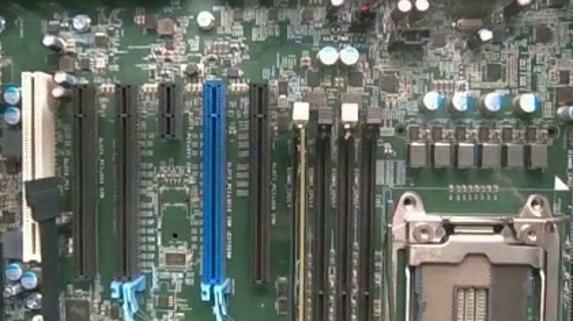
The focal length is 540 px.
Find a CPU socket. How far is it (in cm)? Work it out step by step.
Position in the image: (478, 303)
Opposite edges: (385, 306), (558, 306)
Span in the image = 558 - 385 = 173 px
Real span ≈ 7.8 cm
Distance from the camera = focal length × real span / span in the image = 540 × 7.8 / 173 = 24.3 cm
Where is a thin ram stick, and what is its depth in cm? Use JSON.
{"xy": [301, 231], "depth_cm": 24.2}
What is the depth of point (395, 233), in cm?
24.1
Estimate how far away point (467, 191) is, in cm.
23.9
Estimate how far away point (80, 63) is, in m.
0.250
